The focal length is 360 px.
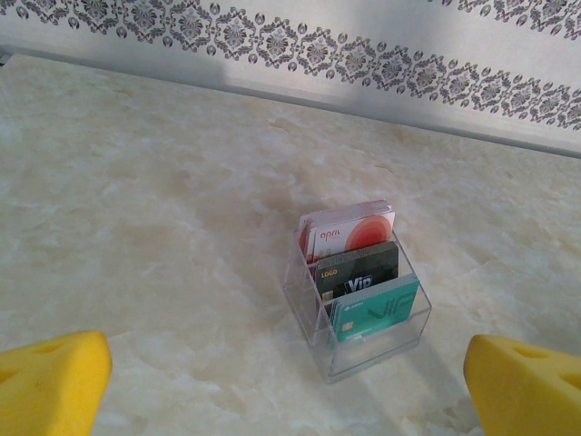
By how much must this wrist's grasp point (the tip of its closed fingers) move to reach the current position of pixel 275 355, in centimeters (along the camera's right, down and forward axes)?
(-0.8, 8.0, 20.9)

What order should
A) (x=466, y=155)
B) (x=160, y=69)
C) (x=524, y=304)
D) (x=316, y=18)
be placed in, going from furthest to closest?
(x=466, y=155)
(x=160, y=69)
(x=316, y=18)
(x=524, y=304)

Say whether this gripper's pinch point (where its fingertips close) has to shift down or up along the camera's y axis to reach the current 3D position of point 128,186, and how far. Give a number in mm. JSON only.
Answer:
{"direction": "up", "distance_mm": 71}

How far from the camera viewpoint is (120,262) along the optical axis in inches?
12.66

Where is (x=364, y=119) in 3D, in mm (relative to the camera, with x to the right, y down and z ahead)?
(127, -161, 567)

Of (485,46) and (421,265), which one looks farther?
(485,46)

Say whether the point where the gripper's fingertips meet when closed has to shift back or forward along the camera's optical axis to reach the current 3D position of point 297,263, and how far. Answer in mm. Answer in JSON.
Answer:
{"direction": "forward", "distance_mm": 222}

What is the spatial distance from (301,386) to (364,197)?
246mm

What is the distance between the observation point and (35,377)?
0.068 m

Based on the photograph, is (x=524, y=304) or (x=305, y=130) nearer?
(x=524, y=304)

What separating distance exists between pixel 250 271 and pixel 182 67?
342 millimetres

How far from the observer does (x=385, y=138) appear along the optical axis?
1.794ft

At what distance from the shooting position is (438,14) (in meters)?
0.485

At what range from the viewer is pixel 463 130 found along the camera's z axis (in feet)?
2.059

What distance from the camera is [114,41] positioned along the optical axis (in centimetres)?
48.7

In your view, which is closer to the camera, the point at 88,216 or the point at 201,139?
the point at 88,216

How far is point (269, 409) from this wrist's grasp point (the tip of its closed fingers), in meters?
0.214

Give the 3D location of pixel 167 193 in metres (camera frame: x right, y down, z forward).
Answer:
(-0.125, -0.029, 0.383)

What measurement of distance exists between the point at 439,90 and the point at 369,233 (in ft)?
1.231

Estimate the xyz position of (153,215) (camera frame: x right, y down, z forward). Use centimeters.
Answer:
(-13.2, -0.5, 36.1)

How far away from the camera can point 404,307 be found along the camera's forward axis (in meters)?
0.327

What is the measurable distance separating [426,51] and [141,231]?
46.9 cm

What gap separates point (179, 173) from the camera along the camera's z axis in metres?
0.405

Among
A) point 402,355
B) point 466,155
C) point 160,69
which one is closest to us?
point 402,355

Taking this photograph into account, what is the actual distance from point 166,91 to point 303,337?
379mm

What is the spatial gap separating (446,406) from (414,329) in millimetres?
68

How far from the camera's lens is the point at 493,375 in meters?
0.083
